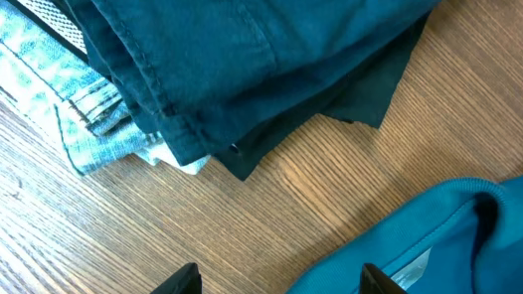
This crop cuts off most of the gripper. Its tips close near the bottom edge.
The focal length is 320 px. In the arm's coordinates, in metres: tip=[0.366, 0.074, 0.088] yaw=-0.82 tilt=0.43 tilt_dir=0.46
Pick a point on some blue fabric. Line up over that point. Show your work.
Blue fabric: at (508, 283)
Where the gripper would land: (259, 214)
Gap right in the image ≈ 0.151 m
Gap up in the image ≈ -0.041 m
Image right, in the arm's axes = (cos(yaw), sin(yaw)) = (cos(-0.82), sin(-0.82)) = (0.682, -0.731)
Image up, in the arm's axes = (-sin(yaw), cos(yaw)) = (0.731, 0.682)
Move = gap right * image right + gap up * image up = 0.151 * (0.682, -0.731) + (-0.041) * (0.731, 0.682) = (0.073, -0.138) m
Target = tip + move = (0.366, 0.074) + (0.073, -0.138) = (0.439, -0.064) m
Length of the move = sqrt(0.073^2 + (-0.138)^2) = 0.156 m
Already lined up (within 0.02 m)? 0.156 >= 0.02, so no
